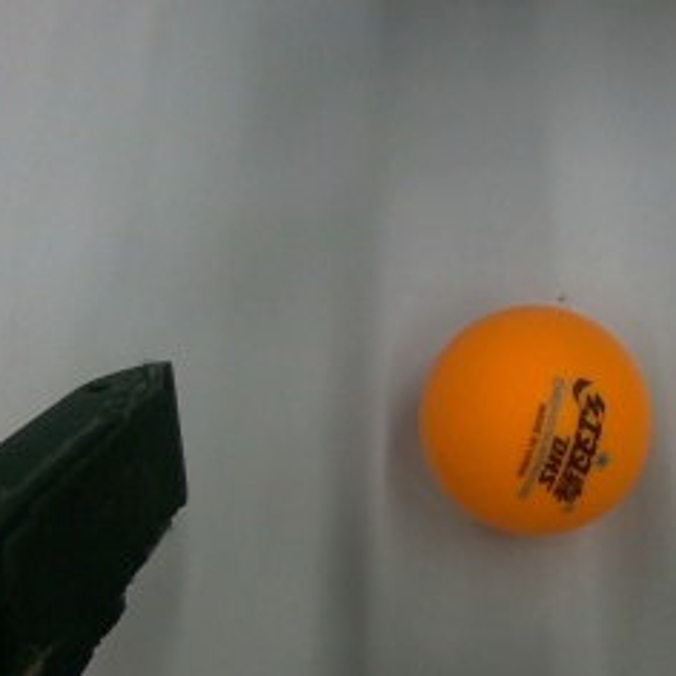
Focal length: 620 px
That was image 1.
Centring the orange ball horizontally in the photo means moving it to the left.
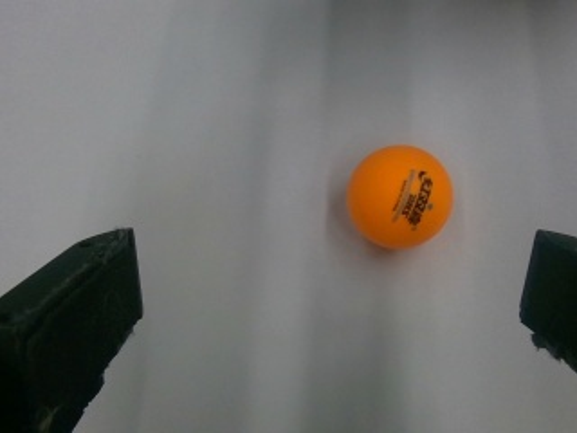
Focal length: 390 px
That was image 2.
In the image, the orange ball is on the right.
